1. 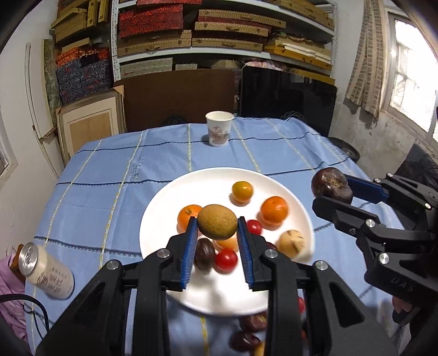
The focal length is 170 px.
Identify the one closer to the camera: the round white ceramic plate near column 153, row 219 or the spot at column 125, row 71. round white ceramic plate near column 153, row 219
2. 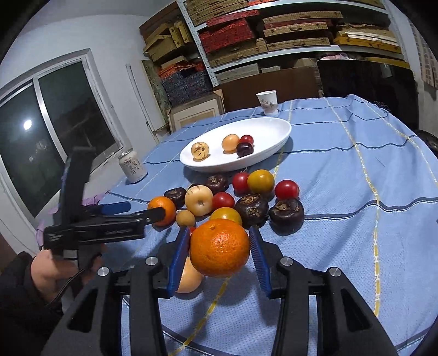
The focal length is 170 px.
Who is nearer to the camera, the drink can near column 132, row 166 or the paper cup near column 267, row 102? drink can
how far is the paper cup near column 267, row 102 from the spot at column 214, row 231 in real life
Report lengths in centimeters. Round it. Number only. 54
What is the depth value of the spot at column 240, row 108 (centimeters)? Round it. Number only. 136
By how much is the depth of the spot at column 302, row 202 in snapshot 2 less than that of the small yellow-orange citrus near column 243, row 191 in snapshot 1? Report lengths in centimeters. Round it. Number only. 8
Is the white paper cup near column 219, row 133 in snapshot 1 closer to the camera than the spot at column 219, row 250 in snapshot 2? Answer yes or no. no
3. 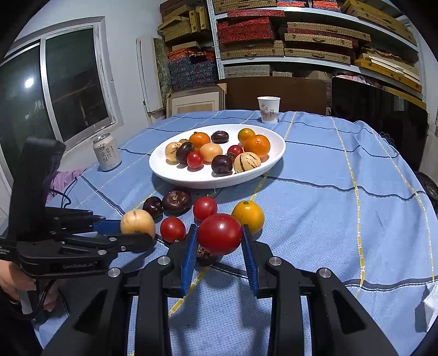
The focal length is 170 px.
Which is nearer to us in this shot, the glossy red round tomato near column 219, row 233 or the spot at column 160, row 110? glossy red round tomato near column 219, row 233
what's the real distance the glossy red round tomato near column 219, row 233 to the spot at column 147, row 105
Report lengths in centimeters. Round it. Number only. 170
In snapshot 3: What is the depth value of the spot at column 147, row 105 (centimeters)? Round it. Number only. 141
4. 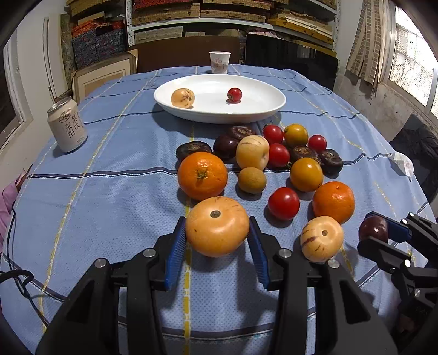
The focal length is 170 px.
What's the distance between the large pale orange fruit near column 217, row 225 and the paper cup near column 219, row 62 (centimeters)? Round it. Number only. 55
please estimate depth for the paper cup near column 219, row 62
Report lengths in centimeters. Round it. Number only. 46
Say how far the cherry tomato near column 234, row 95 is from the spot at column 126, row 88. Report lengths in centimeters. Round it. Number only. 37
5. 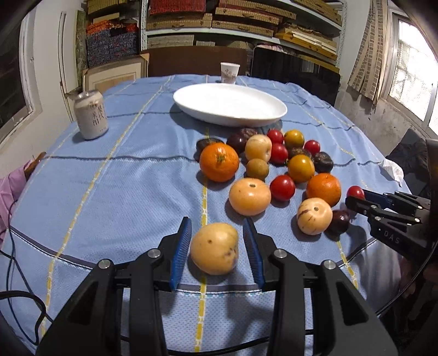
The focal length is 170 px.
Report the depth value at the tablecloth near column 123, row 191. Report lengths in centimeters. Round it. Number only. 18
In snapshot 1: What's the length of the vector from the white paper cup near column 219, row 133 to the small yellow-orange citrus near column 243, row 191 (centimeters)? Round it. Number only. 21
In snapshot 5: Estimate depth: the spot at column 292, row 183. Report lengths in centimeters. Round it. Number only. 18
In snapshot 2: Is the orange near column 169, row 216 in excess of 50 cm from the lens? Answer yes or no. no
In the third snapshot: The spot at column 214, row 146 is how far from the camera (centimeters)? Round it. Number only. 30
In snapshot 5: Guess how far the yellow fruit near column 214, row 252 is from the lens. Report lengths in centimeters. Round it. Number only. 11
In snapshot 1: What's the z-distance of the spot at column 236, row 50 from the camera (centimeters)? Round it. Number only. 96
